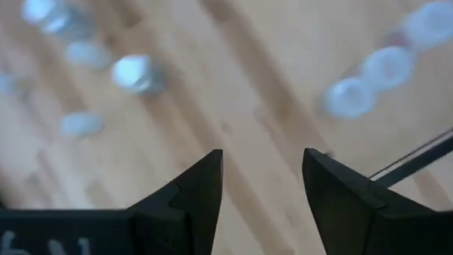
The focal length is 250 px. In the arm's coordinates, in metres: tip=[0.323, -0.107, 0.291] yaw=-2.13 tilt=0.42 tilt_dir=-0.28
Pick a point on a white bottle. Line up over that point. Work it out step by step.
White bottle: at (388, 66)
Going straight down, the gripper lands at: (268, 136)
Offset right in the picture ≈ 0.185 m
Offset up in the picture ≈ 0.108 m
Picture right, in the arm's axes = (cos(yaw), sin(yaw)) = (cos(-2.13), sin(-2.13)) = (-0.531, -0.848)
Picture up, in the arm's axes = (-sin(yaw), cos(yaw)) = (0.848, -0.531)
Move = offset right * picture right + offset up * picture up = 0.185 * (-0.531, -0.848) + 0.108 * (0.848, -0.531) = (-0.007, -0.214) m
Goal = tip + move = (0.323, -0.107) + (-0.007, -0.214) = (0.316, -0.321) m
Length of the move = sqrt((-0.007)^2 + (-0.214)^2) = 0.214 m
Lined up already (within 0.02 m)? 0.214 >= 0.02, so no
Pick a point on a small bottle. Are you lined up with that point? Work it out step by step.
Small bottle: at (136, 76)
Going straight down, the gripper lands at: (268, 136)
Offset right in the picture ≈ -0.178 m
Offset up in the picture ≈ 0.084 m
Picture right, in the arm's axes = (cos(yaw), sin(yaw)) = (cos(-2.13), sin(-2.13)) = (-0.531, -0.848)
Picture up, in the arm's axes = (-sin(yaw), cos(yaw)) = (0.848, -0.531)
Move = offset right * picture right + offset up * picture up = -0.178 * (-0.531, -0.848) + 0.084 * (0.848, -0.531) = (0.166, 0.106) m
Goal = tip + move = (0.323, -0.107) + (0.166, 0.106) = (0.489, -0.001) m
Length of the move = sqrt(0.166^2 + 0.106^2) = 0.197 m
Lined up (within 0.02 m)? 0.197 >= 0.02, so no
